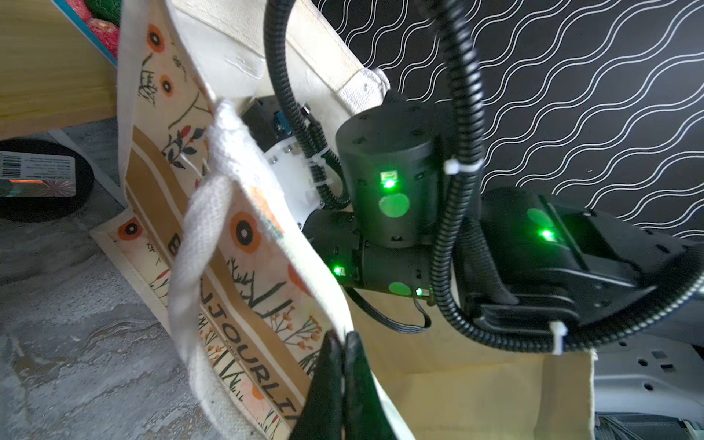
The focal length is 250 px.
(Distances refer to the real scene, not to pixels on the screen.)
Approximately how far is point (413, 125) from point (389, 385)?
28.4 cm

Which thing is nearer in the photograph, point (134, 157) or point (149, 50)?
point (149, 50)

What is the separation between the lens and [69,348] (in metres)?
0.22

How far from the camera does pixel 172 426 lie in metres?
0.23

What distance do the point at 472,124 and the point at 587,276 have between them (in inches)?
4.15

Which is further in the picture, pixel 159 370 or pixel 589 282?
pixel 159 370

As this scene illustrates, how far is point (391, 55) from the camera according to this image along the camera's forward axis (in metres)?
0.46

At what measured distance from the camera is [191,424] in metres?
0.24

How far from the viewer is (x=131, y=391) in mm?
229

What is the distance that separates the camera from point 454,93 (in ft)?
0.28

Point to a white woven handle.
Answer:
[202, 236]

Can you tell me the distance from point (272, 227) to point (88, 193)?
310 millimetres

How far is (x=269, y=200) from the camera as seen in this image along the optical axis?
0.287 ft

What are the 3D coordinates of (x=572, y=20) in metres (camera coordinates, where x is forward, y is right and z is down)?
(0.345, 0.318, -0.244)

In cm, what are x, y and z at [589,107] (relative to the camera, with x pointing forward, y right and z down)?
(37.5, 37.2, -14.1)

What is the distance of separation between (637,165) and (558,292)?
43.2cm

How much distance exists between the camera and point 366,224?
14.5 centimetres

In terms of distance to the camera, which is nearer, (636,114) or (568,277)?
(568,277)
